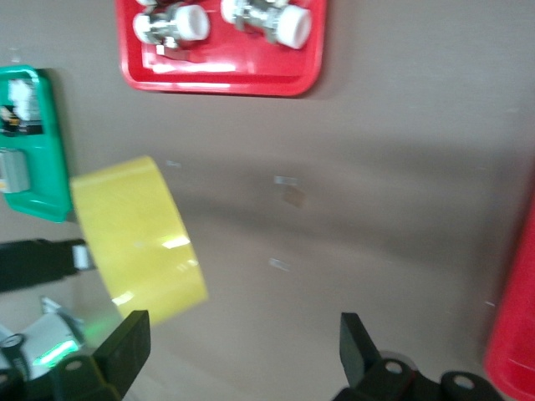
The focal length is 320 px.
Query: From the middle of the image, which direction, right or left, should a sideways sweep go so that it reaches the border having never met the translucent yellow tape roll?
[1] left
[2] right
Result: 2
Query: Is the translucent yellow tape roll less or more of a hazard to an arm working on the left side of the view than to one on the right?
[1] less
[2] more
Result: 2
